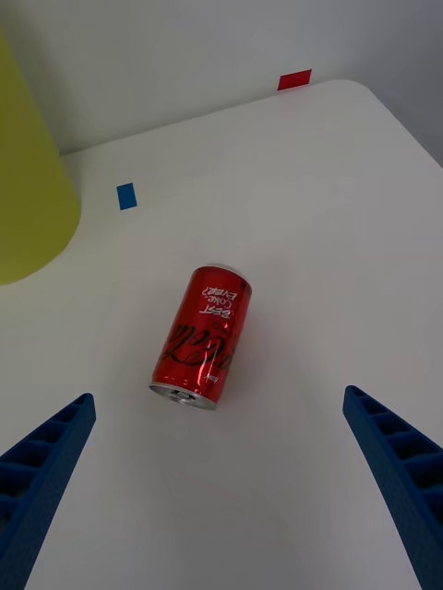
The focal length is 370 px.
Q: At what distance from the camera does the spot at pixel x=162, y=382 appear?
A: I'd say 247 millimetres.
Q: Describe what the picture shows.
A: A red Coca-Cola can lies on its side on a white surface between two dark blue gripper fingers, with part of a yellow object at the left and small blue and red markers further back.
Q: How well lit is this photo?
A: The lighting is rather dim, with soft shadows, but things are still easy to make out.
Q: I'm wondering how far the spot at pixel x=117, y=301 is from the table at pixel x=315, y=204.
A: The distance is about 222 millimetres.
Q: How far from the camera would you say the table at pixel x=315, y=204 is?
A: Somewhere near 376 millimetres.
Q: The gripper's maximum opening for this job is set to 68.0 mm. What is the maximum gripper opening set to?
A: 68.0 mm
